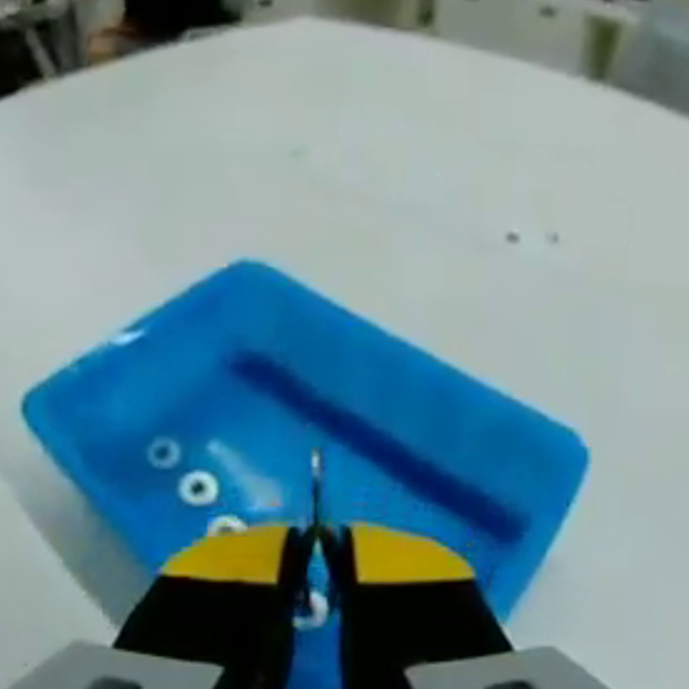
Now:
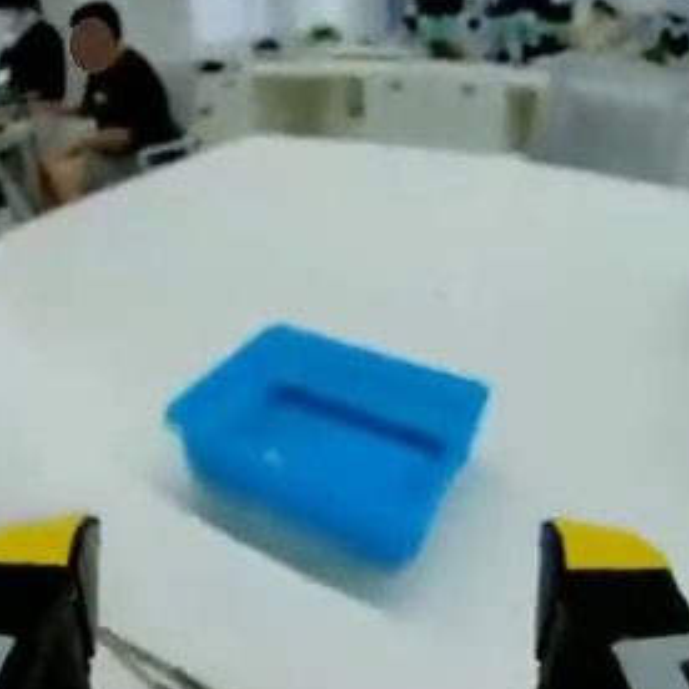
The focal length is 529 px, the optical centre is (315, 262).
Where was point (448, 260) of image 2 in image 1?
[519, 192]
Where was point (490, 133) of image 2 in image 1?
[567, 58]
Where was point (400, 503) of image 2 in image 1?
hidden
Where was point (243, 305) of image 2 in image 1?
[229, 215]
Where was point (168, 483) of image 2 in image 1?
[44, 486]
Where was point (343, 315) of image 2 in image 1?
[364, 249]
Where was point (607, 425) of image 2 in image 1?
out of view
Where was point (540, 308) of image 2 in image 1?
[638, 284]
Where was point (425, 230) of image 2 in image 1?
[493, 148]
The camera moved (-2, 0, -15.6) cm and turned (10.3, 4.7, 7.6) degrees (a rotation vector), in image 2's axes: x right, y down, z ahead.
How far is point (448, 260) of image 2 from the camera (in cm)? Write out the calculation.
Same point in image 1: (519, 192)
Lens distortion: too large to triangulate
Depth ≈ 59.3 cm
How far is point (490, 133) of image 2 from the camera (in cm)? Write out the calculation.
Same point in image 1: (567, 58)
Lens distortion: too large to triangulate
Depth ≈ 236.9 cm
